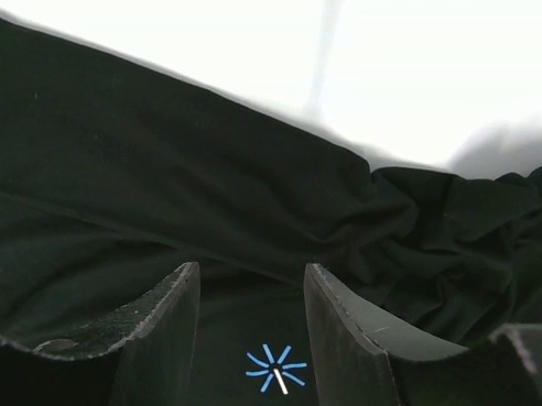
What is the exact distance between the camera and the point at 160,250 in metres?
0.35

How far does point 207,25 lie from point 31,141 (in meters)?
0.17

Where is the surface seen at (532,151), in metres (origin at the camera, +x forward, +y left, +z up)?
(0.279, -0.165, 0.032)

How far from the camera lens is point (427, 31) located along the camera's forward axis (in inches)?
10.41

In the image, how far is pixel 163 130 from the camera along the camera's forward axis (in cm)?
31.3

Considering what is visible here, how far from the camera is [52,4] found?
0.986ft

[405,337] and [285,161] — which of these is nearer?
[405,337]

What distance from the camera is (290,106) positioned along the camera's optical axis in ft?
0.97

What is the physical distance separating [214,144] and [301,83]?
0.07 m

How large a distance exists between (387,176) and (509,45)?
0.10 m

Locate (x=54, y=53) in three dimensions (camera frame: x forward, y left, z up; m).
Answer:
(0.307, 0.157, 0.109)

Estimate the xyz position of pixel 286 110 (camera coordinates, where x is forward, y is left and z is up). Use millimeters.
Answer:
(297, -11, 63)

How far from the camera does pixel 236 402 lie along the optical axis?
40.5 cm

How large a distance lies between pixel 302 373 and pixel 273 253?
11.8 cm

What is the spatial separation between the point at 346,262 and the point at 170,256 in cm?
14.3

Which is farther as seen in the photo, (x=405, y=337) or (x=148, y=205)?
(x=148, y=205)

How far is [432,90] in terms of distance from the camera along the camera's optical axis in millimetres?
276

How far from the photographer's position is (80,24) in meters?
0.30

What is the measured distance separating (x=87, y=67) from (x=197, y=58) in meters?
0.08

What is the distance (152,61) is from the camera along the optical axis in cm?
30.3
